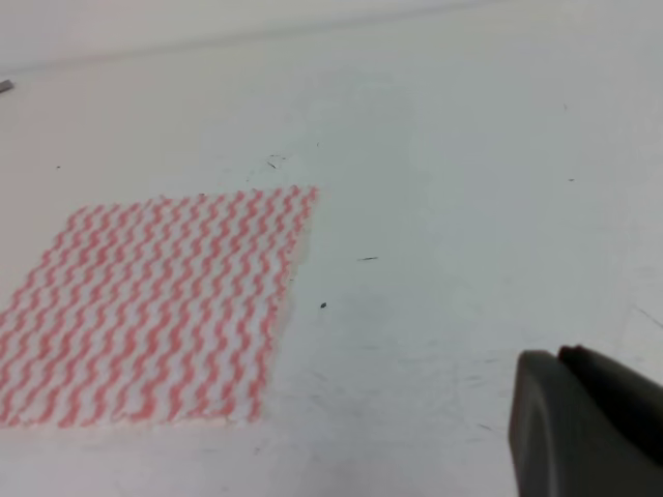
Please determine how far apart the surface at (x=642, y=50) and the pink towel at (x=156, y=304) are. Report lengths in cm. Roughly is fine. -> My estimate is 42 centimetres.
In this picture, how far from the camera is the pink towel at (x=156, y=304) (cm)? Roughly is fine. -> I'd say 37 centimetres.
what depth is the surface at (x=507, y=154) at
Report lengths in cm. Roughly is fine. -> It's roughly 42 centimetres from the lens.
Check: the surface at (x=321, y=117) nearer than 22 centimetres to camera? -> no
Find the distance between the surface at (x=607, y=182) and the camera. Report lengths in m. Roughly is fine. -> 0.38 metres from the camera.
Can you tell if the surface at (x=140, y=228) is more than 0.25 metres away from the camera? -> yes
